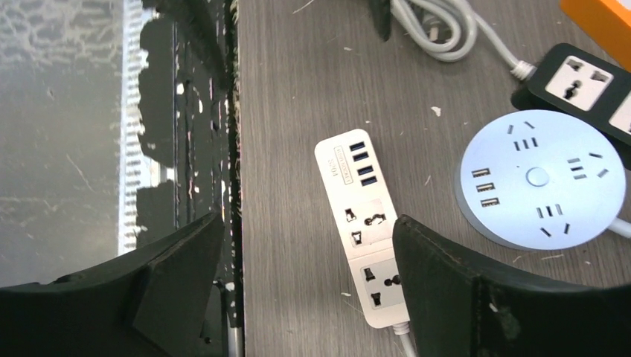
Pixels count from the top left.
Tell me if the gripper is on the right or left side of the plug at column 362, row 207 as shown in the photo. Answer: Left
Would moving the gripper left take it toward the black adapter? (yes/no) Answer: No
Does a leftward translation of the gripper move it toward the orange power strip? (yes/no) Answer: No
